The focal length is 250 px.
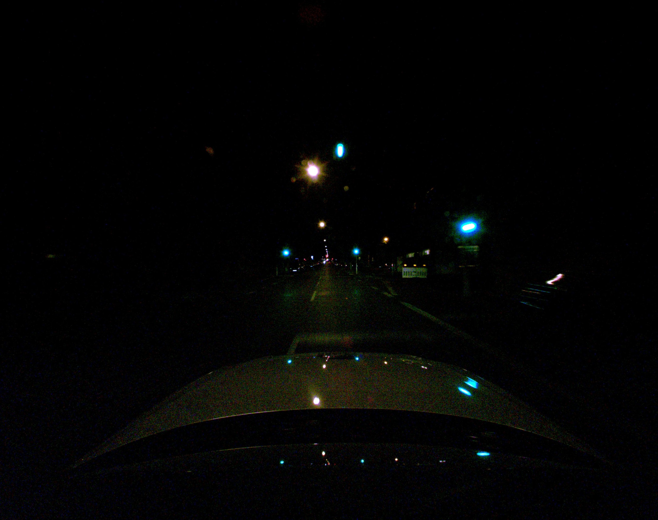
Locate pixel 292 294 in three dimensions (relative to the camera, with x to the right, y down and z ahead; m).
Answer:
(-2.02, 1.74, 12.19)

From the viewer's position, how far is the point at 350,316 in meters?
6.94

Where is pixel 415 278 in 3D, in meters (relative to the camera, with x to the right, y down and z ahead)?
(6.98, 1.67, 20.89)

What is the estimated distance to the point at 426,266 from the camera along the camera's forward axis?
988 inches

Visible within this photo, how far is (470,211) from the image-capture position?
9251 millimetres

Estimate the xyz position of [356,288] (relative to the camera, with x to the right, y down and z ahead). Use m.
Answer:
(1.35, 1.70, 14.32)

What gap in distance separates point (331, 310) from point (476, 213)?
21.7 feet

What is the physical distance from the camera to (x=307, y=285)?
16.5 meters

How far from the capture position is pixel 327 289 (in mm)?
13632

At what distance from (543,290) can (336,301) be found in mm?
6881

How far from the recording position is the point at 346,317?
6779 millimetres

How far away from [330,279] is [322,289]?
25.3 feet

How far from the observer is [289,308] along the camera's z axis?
27.2 feet

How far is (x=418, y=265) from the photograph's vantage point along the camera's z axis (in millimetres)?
27166

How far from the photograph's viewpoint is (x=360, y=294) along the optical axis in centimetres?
1168
